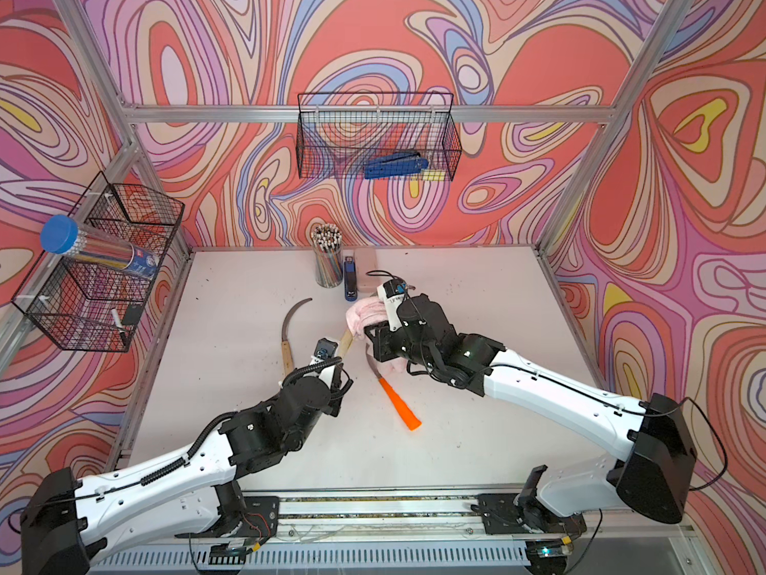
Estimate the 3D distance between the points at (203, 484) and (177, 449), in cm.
5.8
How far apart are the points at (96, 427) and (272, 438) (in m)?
0.528
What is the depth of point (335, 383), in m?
0.668
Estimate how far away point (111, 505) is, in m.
0.437
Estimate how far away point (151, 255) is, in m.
0.794
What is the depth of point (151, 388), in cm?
93.3
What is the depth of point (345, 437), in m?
0.857
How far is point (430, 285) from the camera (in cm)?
113.2
